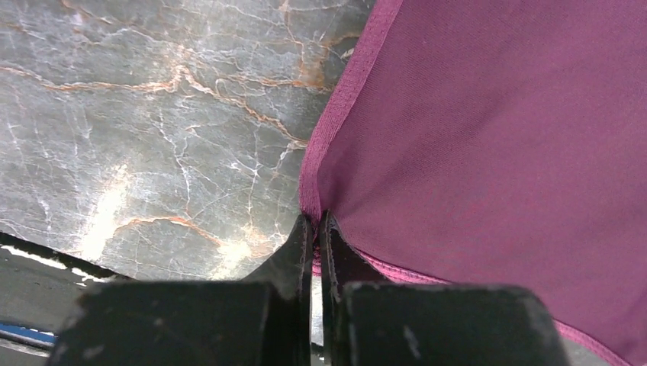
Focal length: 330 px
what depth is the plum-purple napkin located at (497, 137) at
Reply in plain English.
By my estimate, the plum-purple napkin located at (497, 137) is 13.3cm from the camera.
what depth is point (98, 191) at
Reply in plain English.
By my estimate, point (98, 191) is 14.0cm from the camera.
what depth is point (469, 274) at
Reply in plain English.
By my estimate, point (469, 274) is 17.4cm from the camera.
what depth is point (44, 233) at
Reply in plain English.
By my estimate, point (44, 233) is 15.1cm from the camera.
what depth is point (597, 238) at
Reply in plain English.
By my estimate, point (597, 238) is 16.0cm from the camera.
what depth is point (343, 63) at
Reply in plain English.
By my estimate, point (343, 63) is 11.6cm from the camera.
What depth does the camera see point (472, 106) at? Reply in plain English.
The range from the camera to point (472, 106) is 12.6cm.
